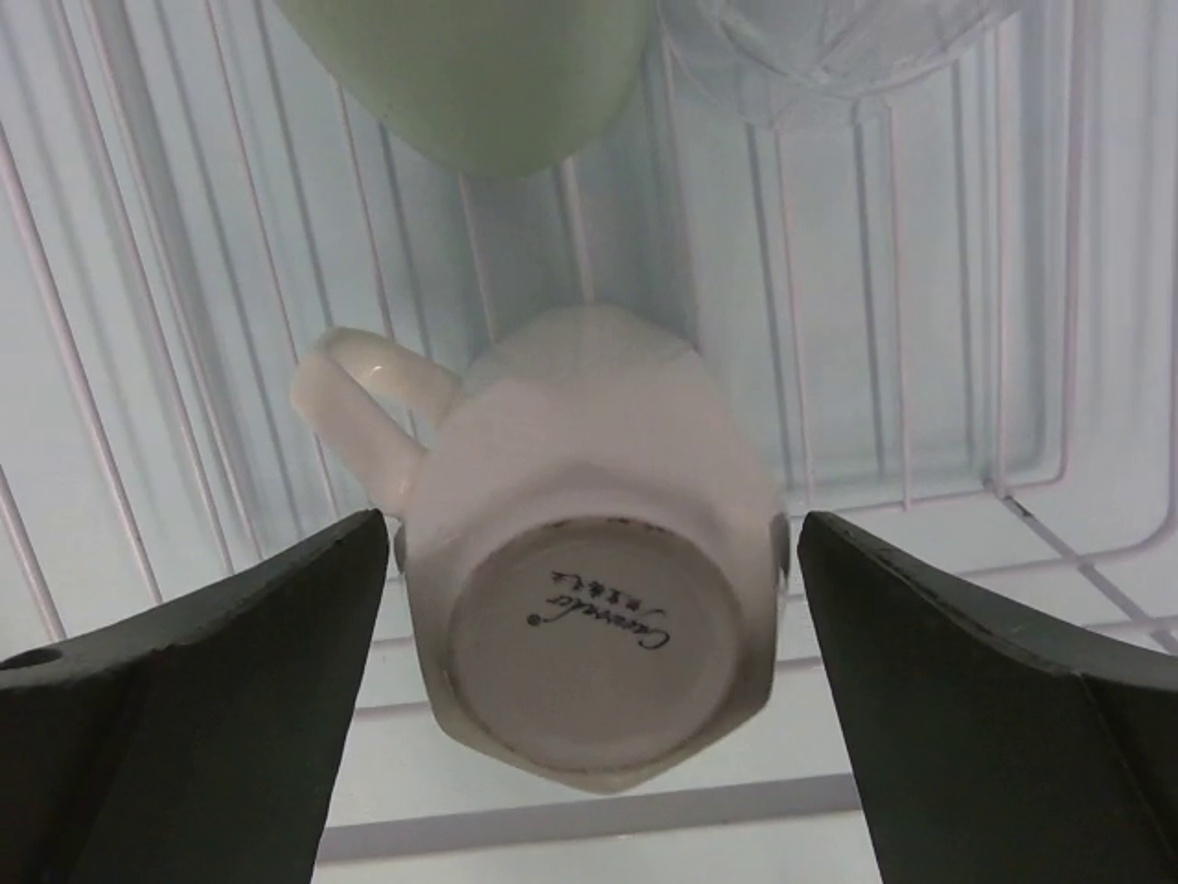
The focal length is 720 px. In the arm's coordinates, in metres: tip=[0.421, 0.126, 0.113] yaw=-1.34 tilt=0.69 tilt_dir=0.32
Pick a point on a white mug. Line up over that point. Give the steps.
White mug: pixel (591, 553)
Where the gripper would land: (591, 527)
Gap right in the image ≈ 0.003 m
Gap up in the image ≈ 0.010 m (as if seen from straight overhead; perspective puts the point's pixel below the landing spot)
Image right, in the arm's axes = (cos(yaw), sin(yaw)) = (cos(-1.34), sin(-1.34)) = (0.229, -0.973)
Image up, in the arm's axes = (-sin(yaw), cos(yaw)) = (0.973, 0.229)
Move = gap right · image right + gap up · image up = 0.003 · (0.229, -0.973) + 0.010 · (0.973, 0.229) = (0.010, -0.001) m
New position = tip + move = (0.421, 0.126) + (0.010, -0.001) = (0.431, 0.125) m
Length of the move = √(0.010² + (-0.001)²) = 0.010 m
Already lined up (within 0.02 m)? 0.010 < 0.02, so yes
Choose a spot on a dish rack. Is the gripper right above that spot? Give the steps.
Dish rack: pixel (926, 293)
Where the gripper would land: (591, 527)
Gap right in the image ≈ 0.097 m
Gap up in the image ≈ 0.048 m
Image right, in the arm's axes = (cos(yaw), sin(yaw)) = (cos(-1.34), sin(-1.34)) = (0.229, -0.973)
Image up, in the arm's axes = (-sin(yaw), cos(yaw)) = (0.973, 0.229)
Move = gap right · image right + gap up · image up = 0.097 · (0.229, -0.973) + 0.048 · (0.973, 0.229) = (0.069, -0.083) m
New position = tip + move = (0.421, 0.126) + (0.069, -0.083) = (0.490, 0.043) m
Length of the move = √(0.069² + (-0.083)²) = 0.108 m
Lined up (within 0.02 m)? 0.108 ≥ 0.02, so no
